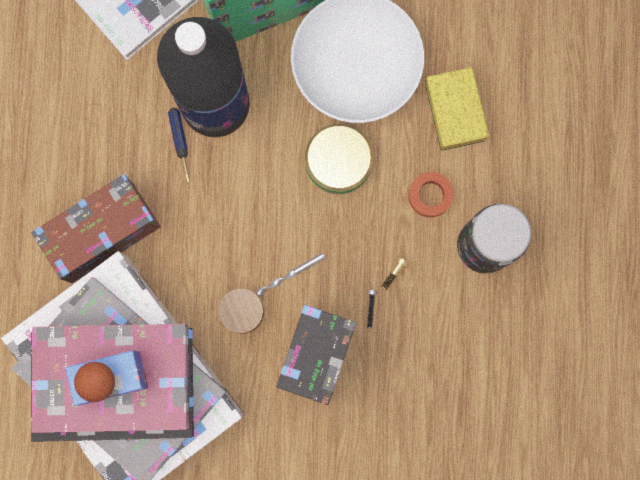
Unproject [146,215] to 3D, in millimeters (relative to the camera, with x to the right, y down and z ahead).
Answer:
(-208, -29, 1456)

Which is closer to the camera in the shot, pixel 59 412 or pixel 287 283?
pixel 59 412

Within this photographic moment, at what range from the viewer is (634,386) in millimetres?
1511

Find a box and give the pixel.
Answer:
[316, 355]

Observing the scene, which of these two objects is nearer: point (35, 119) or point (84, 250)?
point (84, 250)

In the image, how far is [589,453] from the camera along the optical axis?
150.2 centimetres

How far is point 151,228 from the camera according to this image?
4.919 ft

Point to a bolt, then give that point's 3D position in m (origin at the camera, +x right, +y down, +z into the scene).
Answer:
[395,272], at (0.094, 0.040, 1.511)

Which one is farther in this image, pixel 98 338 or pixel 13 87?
pixel 13 87

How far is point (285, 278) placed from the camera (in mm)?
1515

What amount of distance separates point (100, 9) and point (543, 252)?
2.093ft

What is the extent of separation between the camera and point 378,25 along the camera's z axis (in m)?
1.55

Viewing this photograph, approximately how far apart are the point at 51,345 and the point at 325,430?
0.36m

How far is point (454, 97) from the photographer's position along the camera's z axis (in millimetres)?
1516

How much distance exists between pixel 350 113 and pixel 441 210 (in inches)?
6.55

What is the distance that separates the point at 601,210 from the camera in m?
1.53

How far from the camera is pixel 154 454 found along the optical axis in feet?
4.59

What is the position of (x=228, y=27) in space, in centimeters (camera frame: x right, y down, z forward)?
(-11.2, -25.9, 148.4)

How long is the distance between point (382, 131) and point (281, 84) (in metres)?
0.14
